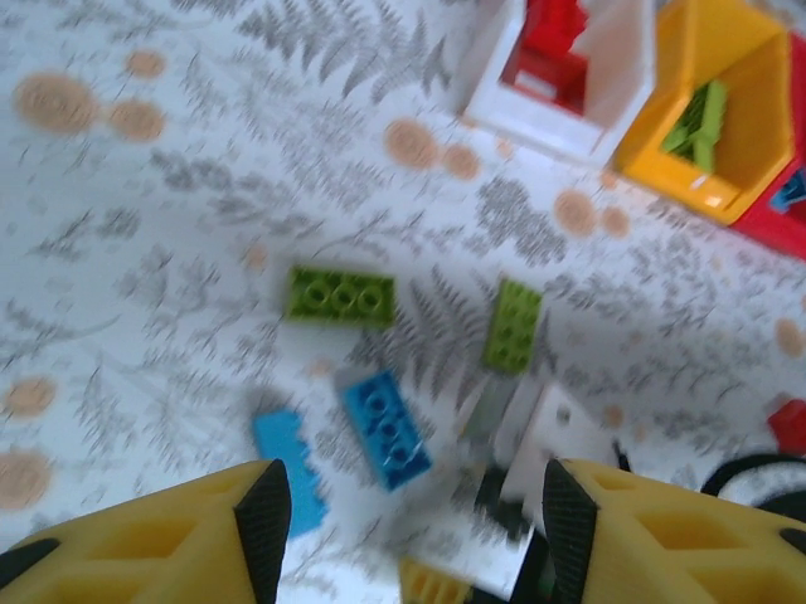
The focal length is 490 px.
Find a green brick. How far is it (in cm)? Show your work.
Position in the image: (510, 340)
Edges: (503, 370), (525, 286)
Size in the image = sqrt((525 - 503)^2 + (370 - 286)^2) = 87 px
Real size ≈ 6.4 cm
Distance = focal length * real size / size in the image = 490 * 6.4 / 87 = 36.0 cm
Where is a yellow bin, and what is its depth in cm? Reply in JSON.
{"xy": [723, 40], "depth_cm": 44.6}
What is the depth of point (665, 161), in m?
0.389
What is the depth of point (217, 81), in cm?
31.2
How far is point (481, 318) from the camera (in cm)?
34.6
